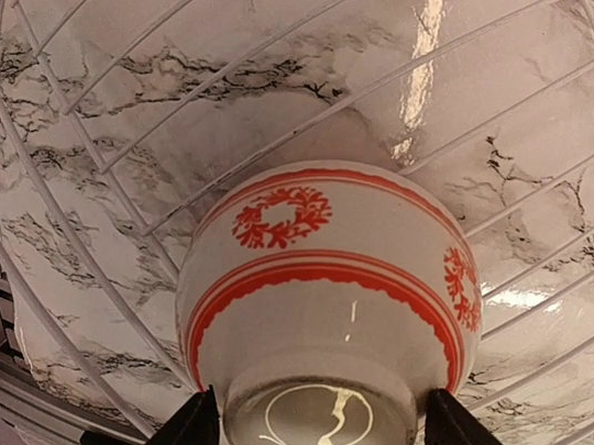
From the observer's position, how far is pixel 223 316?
0.296 feet

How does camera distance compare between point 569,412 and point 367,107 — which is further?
point 569,412

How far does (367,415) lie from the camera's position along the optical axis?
7.9cm

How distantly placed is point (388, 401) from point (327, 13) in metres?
0.132

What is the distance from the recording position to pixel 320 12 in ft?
0.416

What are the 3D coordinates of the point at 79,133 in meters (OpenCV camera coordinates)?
(-0.103, -0.042, 0.152)

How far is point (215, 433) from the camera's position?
0.091 metres

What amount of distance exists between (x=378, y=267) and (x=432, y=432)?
4.7 cm

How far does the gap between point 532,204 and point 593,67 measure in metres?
0.071

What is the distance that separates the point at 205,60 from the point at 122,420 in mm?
234

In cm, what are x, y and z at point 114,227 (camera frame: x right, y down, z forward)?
(-8.9, 0.3, 16.6)

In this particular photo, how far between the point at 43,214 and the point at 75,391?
5.23 inches

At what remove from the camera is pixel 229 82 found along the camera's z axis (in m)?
0.139

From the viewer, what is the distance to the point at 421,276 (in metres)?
0.089

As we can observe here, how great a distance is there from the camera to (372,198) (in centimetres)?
9.8

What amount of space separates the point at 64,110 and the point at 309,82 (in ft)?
0.386

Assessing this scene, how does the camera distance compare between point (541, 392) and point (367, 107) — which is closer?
point (367, 107)

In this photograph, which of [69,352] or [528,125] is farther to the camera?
[69,352]

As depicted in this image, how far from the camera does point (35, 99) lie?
0.149 meters

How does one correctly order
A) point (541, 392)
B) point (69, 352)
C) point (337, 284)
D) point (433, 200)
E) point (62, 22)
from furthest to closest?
point (69, 352) > point (541, 392) > point (62, 22) > point (433, 200) > point (337, 284)

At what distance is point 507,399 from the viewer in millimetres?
179

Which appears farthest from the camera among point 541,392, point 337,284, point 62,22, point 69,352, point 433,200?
point 69,352

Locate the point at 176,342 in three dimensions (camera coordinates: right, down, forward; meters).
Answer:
(-0.065, 0.064, 0.185)
